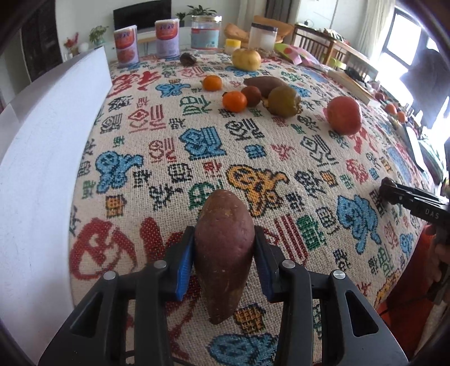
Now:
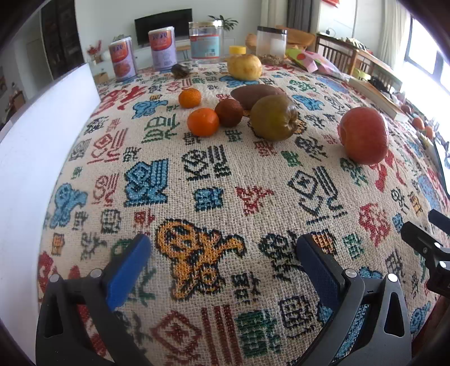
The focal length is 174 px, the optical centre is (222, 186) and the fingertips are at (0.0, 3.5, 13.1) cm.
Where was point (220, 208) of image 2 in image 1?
[265, 156]
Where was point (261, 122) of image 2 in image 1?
[279, 104]
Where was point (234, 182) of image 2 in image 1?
[269, 142]
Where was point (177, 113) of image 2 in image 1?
[204, 94]
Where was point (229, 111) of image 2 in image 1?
[253, 95]
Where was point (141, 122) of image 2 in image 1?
[173, 100]
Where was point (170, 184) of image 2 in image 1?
[224, 143]
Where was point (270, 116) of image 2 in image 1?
[285, 100]
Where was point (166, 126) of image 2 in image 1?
[199, 103]
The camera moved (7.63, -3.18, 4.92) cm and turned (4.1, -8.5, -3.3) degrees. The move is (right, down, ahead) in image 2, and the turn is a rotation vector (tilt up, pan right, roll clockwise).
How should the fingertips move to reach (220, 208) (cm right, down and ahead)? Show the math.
Match in image 1: (265, 156)
Lens distortion: small
Without the rotation = (265, 156) rotated by (-4.1, 8.5, 3.3) degrees = (294, 171)
Parallax in x = 294 − 220 = 74 px
Pixels from centre = 294 − 222 = 72 px
Depth = (focal length × move right − pixels from centre × move ahead) ÷ parallax = (174 × 7.63 − 72 × 4.92) ÷ 74 = (1327.62 − 354.24) ÷ 74 = 973.38 ÷ 74 = 13.2 cm
Right of the camera = (x − centre x) × depth ÷ focal length = (220 − 222) × 13.2 ÷ 174 = -0.2 cm
Down from the camera = (y − centre y) × depth ÷ focal length = (208 − 186) × 13.2 ÷ 174 = 1.7 cm
Offset = (right, down, depth) − fingertips = (-0.2, 1.7, 13.2) − (0.0, 3.5, 13.1) = (-0.2, -1.8, 0.1) cm
If I closed now, would that point be between the fingertips? maybe
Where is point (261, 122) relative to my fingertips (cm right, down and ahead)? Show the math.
Match in image 1: (279, 104)
Lens distortion: too large to triangulate
Depth by eye ≈ 15.3 cm
Right of the camera ≈ 3.7 cm
Down from the camera ≈ -6.0 cm
Offset = (right, down, depth) − fingertips = (3.7, -6.0, 15.3) − (0.0, 3.5, 13.1) = (3.7, -9.5, 2.2) cm
If I closed now, would that point be between the fingertips? no
